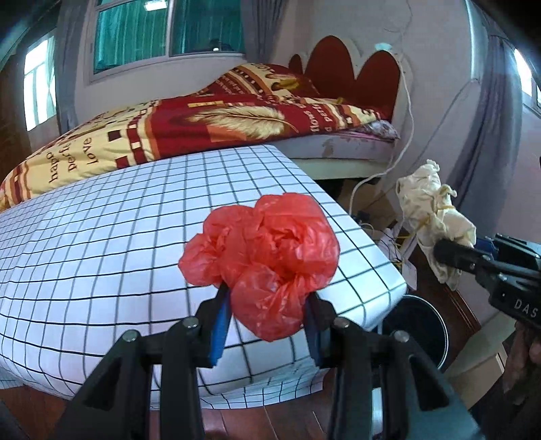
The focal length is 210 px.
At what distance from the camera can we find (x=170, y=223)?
30.0cm

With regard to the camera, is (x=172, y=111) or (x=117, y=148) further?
(x=172, y=111)

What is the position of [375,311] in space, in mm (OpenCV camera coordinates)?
(131, 95, 206)

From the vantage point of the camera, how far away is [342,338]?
6.8 centimetres

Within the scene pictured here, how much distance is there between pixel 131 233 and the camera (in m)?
0.280

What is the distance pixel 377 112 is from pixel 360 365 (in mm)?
1010

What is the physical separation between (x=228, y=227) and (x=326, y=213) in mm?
254

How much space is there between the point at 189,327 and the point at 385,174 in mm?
1174

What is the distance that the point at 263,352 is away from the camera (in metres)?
0.169

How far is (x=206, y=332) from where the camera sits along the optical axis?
0.244ft

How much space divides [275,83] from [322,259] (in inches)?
57.54

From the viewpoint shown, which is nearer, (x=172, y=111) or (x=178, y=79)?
(x=172, y=111)

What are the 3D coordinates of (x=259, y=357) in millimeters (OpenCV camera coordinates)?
(-4, 118, 166)

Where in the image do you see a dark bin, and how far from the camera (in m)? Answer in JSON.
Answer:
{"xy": [419, 325], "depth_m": 0.429}

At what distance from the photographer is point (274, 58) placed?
1524 millimetres

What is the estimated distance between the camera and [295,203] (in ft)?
0.368

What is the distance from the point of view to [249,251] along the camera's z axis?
98 mm

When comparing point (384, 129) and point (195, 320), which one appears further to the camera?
point (384, 129)
